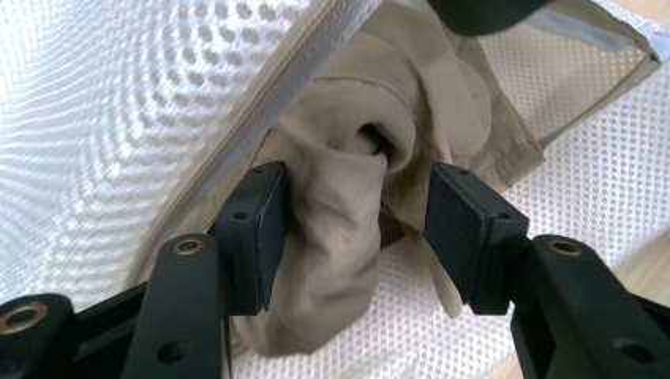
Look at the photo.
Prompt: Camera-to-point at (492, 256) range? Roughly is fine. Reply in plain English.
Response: The camera sees the point at (492, 256) at a depth of 7 centimetres.

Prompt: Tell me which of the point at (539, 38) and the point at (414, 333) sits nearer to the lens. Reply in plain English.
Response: Of the point at (539, 38) and the point at (414, 333), the camera is closer to the point at (414, 333).

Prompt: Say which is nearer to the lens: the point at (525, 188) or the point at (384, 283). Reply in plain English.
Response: Checking the point at (525, 188) against the point at (384, 283), the one with less depth is the point at (384, 283).

